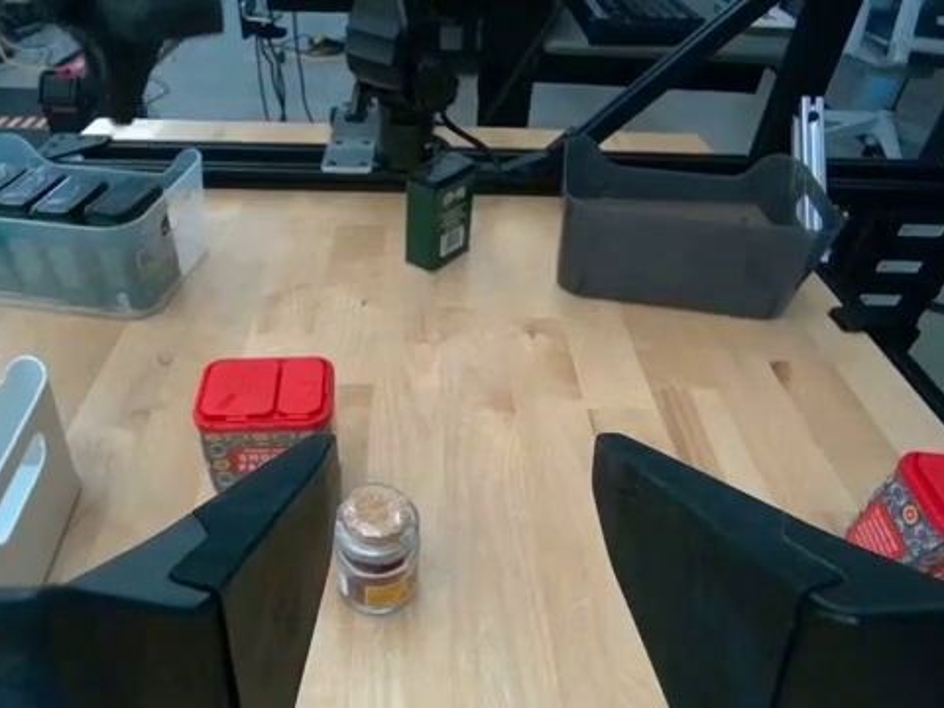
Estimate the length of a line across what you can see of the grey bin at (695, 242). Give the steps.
Physical span ≈ 19.1 cm
Opposite edges: (563, 218), (831, 242)
Apparent span = √((831 − 563)² + (242 − 218)²) = 269 px
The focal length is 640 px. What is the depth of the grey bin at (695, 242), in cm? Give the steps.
Depth = focal length × physical span / apparent span = 640 × 19.1 / 269 = 45.4 cm
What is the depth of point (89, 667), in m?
0.037
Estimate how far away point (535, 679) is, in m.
0.284
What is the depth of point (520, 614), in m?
0.308
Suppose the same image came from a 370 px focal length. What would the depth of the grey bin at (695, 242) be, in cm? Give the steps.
Depth = focal length × physical span / apparent span = 370 × 19.1 / 269 = 26.3 cm
